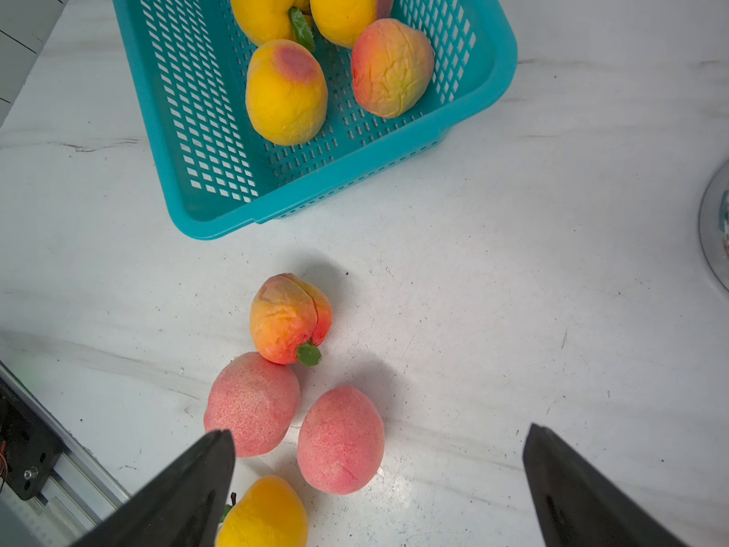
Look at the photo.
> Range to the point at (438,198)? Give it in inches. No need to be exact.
12in, roughly.
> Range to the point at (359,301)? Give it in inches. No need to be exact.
12in, roughly.
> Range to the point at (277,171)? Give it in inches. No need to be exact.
13in, roughly.
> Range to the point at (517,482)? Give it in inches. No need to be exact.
10in, roughly.
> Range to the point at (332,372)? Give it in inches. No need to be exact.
12in, roughly.
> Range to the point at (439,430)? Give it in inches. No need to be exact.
11in, roughly.
